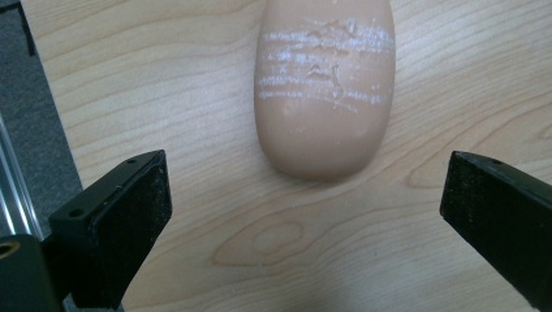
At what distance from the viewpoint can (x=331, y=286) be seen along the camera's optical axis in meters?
0.13

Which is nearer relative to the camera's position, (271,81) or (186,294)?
(271,81)

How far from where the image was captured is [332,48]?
10.8 cm

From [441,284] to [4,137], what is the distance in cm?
103.7

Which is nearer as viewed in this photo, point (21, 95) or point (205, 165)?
point (205, 165)

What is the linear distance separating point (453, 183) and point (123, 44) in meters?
0.15

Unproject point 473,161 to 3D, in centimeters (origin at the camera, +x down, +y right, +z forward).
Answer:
(0.2, 5.7, 8.1)

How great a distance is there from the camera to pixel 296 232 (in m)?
0.13

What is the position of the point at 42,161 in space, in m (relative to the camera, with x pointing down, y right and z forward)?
(0.015, -0.641, 0.767)

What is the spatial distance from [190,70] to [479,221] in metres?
0.13

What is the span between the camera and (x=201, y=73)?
135mm

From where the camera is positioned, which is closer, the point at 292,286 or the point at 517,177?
the point at 517,177

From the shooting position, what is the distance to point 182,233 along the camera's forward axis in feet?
0.44

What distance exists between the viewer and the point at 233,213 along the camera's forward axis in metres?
0.13

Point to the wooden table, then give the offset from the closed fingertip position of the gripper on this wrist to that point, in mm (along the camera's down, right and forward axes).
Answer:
(197, 98), offset (-30, -48, 23)

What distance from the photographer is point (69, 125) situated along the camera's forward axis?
5.34 inches

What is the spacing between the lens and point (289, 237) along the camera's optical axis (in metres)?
0.13

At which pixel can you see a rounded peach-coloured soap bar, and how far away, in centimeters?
(326,85), 10.7 centimeters

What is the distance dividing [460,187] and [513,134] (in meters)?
0.08
